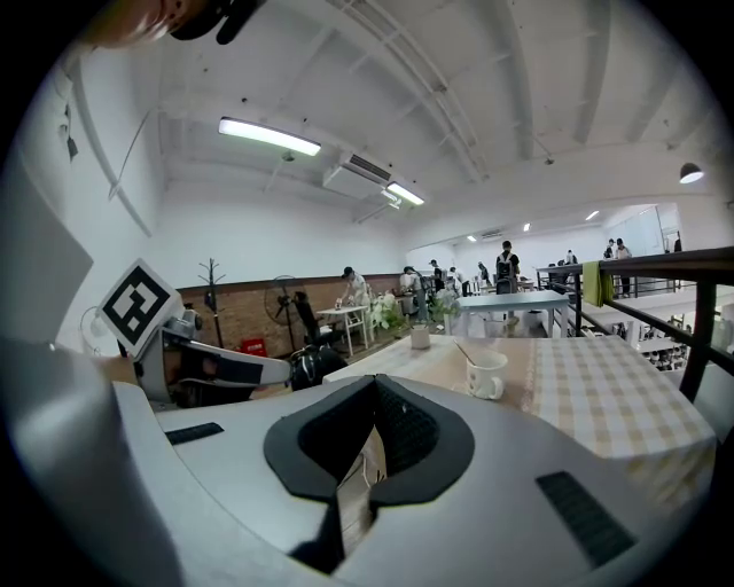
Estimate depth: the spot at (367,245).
426 centimeters
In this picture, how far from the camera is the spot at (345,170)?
214 centimeters
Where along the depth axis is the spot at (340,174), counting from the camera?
222 centimeters
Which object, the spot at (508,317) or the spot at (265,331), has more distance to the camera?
the spot at (508,317)
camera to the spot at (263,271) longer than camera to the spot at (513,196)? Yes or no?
no
